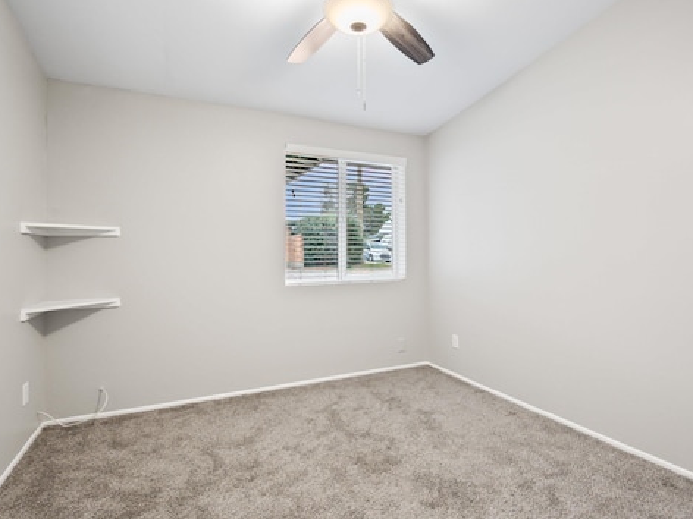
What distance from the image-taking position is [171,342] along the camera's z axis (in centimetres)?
304

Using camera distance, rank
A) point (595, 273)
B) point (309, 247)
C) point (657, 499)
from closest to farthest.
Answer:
point (657, 499)
point (595, 273)
point (309, 247)

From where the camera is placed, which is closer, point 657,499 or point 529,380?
point 657,499

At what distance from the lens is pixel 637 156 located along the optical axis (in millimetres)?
2178

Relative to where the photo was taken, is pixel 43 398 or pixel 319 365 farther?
pixel 319 365

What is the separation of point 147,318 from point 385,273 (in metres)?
2.21

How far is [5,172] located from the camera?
2071 millimetres

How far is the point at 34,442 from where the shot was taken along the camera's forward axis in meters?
2.48

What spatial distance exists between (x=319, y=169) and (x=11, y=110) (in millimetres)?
2178

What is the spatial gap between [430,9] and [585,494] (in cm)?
275

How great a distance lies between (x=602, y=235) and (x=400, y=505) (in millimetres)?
2015

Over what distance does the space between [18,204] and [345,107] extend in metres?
2.44

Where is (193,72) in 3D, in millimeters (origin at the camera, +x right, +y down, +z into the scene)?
(-1105, -1352, 2728)

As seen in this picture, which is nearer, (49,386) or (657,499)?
(657,499)

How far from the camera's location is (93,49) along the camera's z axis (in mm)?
2440

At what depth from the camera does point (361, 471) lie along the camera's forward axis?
6.88 ft

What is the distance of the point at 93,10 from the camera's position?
2139 mm

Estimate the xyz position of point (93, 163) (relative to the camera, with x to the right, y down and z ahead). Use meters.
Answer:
(-1.89, -0.72, 2.84)

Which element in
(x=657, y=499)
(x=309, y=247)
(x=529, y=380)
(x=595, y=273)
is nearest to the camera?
(x=657, y=499)

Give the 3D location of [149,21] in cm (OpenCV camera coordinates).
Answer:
(-116, -141, 223)

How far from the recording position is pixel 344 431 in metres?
2.58

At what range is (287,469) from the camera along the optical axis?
213cm

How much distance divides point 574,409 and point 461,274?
4.74 ft
